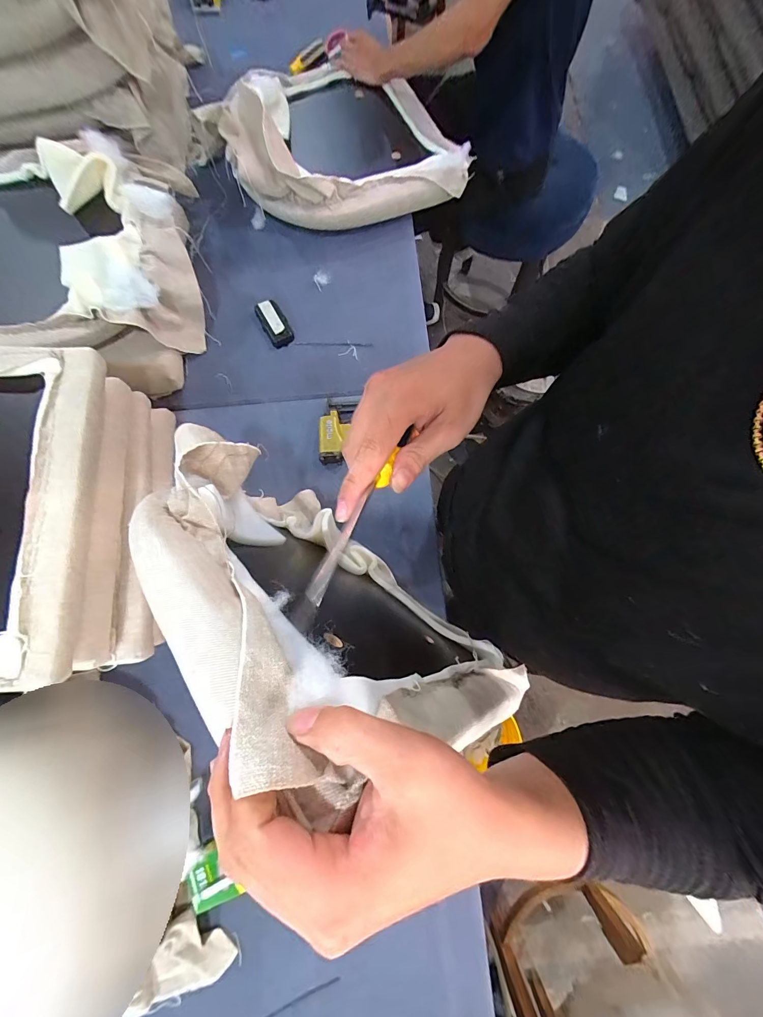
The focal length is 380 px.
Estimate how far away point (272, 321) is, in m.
0.784
